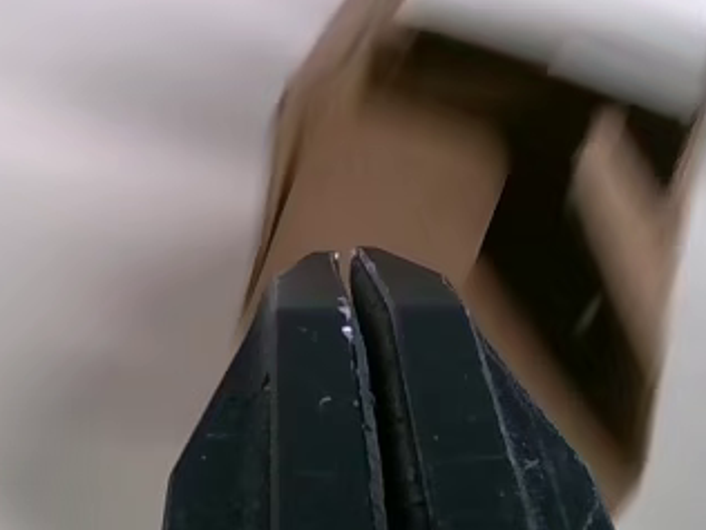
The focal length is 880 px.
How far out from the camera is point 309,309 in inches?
2.88

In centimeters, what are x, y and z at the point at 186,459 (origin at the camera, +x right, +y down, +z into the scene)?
(-1.2, 1.4, 6.4)

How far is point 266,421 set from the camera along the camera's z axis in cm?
6.6

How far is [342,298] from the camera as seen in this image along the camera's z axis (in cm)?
7.7

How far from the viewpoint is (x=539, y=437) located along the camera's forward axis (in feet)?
0.219

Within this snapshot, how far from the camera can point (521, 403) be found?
0.068 meters

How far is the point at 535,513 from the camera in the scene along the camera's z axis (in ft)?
0.204

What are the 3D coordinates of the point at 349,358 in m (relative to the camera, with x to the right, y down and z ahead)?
(0.000, 0.007, 0.070)

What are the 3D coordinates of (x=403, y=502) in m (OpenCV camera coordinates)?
(0.003, 0.016, 0.063)

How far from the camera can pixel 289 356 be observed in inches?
2.70

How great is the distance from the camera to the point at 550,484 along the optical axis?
0.064m

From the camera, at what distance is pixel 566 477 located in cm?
6.5
